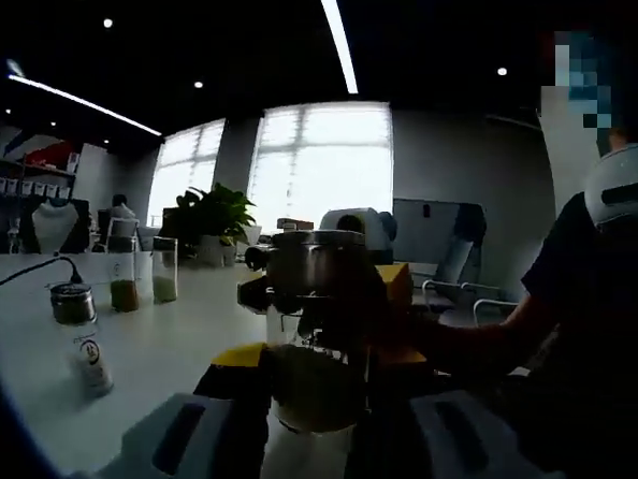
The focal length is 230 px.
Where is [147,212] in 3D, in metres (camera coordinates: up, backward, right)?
(0.518, -3.234, -3.114)

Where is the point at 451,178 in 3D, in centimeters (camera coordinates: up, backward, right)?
(65.0, -204.1, 139.9)

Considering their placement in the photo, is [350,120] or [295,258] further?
[350,120]

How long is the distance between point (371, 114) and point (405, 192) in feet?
3.487

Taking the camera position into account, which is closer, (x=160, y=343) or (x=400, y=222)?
(x=160, y=343)

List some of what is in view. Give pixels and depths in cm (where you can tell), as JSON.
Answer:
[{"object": "small lidded shaker", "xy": [83, 334]}, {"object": "white table", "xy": [174, 348], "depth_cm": 20.4}, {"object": "glass seasoning bottle", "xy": [312, 359]}, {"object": "plant", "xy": [208, 219], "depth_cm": 90.4}]

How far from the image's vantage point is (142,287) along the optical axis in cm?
39.6

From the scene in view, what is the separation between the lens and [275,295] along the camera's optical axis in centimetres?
9.5

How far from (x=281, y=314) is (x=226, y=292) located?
0.468 meters

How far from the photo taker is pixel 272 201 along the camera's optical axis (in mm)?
2622

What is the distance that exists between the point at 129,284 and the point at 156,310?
0.066m

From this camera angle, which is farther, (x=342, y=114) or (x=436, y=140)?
(x=342, y=114)

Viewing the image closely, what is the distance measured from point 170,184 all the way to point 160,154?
0.832 meters

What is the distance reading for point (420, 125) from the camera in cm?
215.8

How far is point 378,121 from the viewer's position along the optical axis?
7.673 feet

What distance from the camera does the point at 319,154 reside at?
2502mm

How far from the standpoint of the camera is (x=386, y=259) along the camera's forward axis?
0.648 ft

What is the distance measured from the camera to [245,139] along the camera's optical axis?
2.728m
